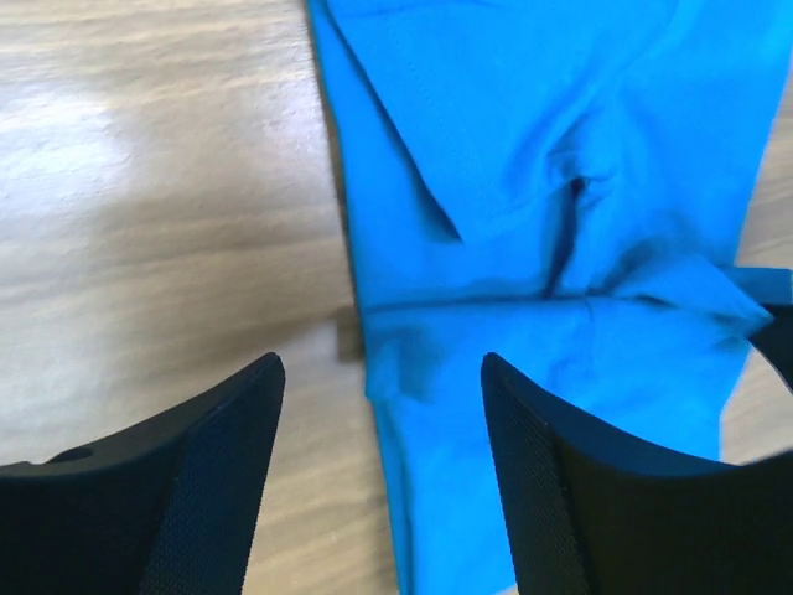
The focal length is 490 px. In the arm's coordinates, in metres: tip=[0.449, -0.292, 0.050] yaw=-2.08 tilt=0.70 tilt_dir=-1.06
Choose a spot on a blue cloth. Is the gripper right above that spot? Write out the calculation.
Blue cloth: at (552, 158)
Spot straight below the gripper: (347, 322)
Offset right in the picture ≈ 0.082 m
Offset up in the picture ≈ 0.057 m
Picture right, in the arm's axes = (cos(yaw), sin(yaw)) = (cos(-2.08), sin(-2.08)) = (-0.487, -0.873)
Picture up, in the arm's axes = (-sin(yaw), cos(yaw)) = (0.873, -0.487)
Move = offset right * picture right + offset up * picture up = 0.082 * (-0.487, -0.873) + 0.057 * (0.873, -0.487) = (0.010, -0.099) m
Target = tip + move = (0.449, -0.292) + (0.010, -0.099) = (0.459, -0.391) m
Length of the move = sqrt(0.010^2 + (-0.099)^2) = 0.100 m
Lined up (within 0.02 m)? 0.100 >= 0.02, so no
